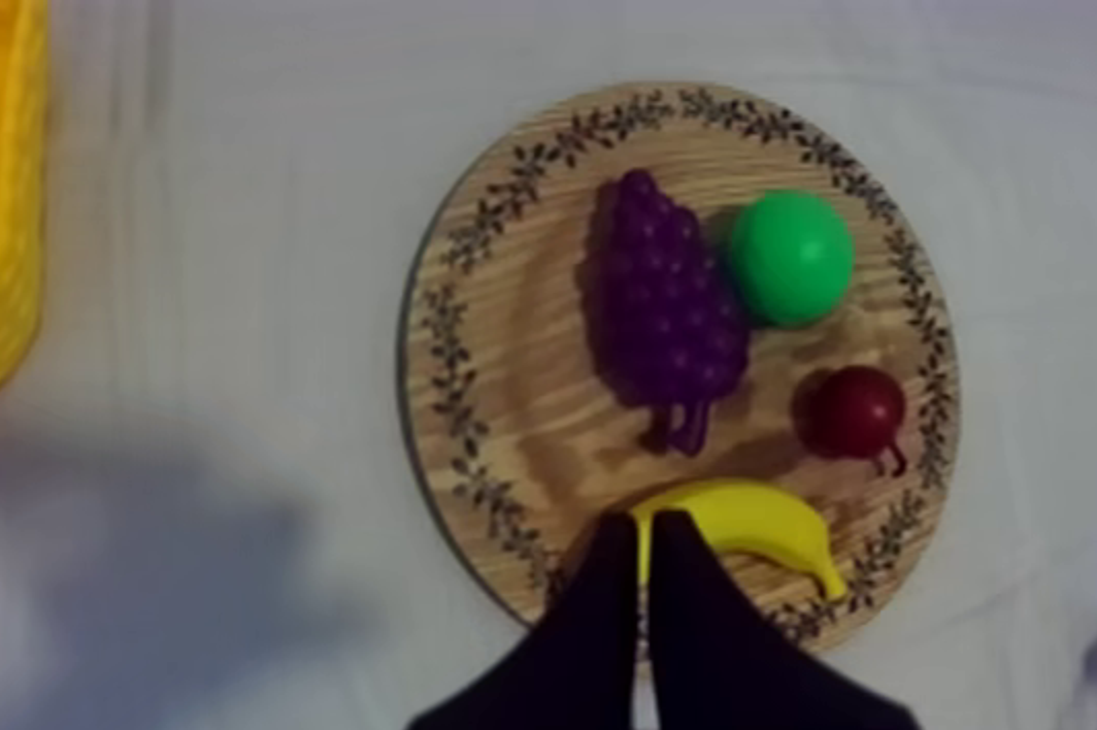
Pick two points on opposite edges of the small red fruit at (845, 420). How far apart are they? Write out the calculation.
Actual span: about 5.2 cm
Edge pixels: (807, 420), (902, 420)
Span in the image = 902 - 807 = 95 px
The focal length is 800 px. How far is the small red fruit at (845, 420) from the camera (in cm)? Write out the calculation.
Distance from the camera = focal length * actual span / span in the image = 800 * 5.2 / 95 = 43.8 cm
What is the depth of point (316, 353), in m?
0.36
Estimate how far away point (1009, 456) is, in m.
0.49
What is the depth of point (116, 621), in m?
0.30
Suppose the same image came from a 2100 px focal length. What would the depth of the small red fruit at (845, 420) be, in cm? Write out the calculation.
Distance from the camera = focal length * actual span / span in the image = 2100 * 5.2 / 95 = 114.9 cm
